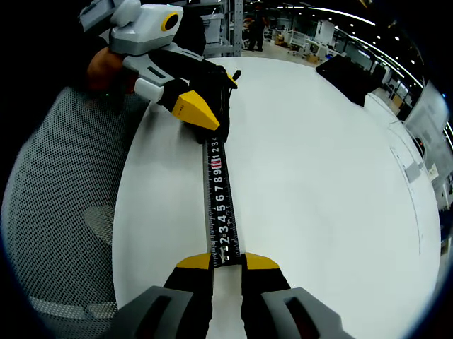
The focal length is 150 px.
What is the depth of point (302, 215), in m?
0.141
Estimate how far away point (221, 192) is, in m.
0.136
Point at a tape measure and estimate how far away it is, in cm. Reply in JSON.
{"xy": [225, 252], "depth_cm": 10.7}
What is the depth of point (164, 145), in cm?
18.4
